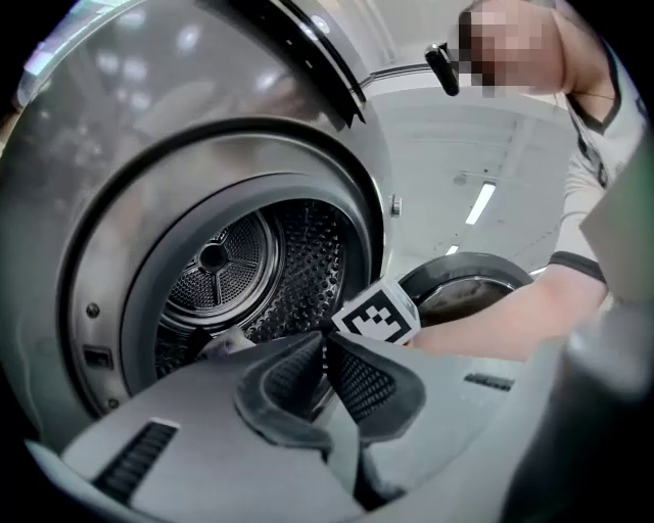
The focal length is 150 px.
Depth reading at the spot at pixel (402, 328)?
0.142 m.
Given the spot at pixel (450, 263) and the spot at pixel (329, 244), return the one farther from the camera.
The spot at pixel (329, 244).
Where along the depth axis is the spot at pixel (430, 298), counting from the camera?
0.303 m.
The spot at pixel (464, 247) and the spot at pixel (207, 271): which of them is farther from the lens?
The spot at pixel (464, 247).
Find the depth of the spot at pixel (336, 279).
0.545 m.
I want to know how far the spot at pixel (402, 328) is from the spot at pixel (207, 271).
0.597 m.
what is distance between the spot at pixel (329, 244) and the spot at pixel (430, 298)
0.356 m.
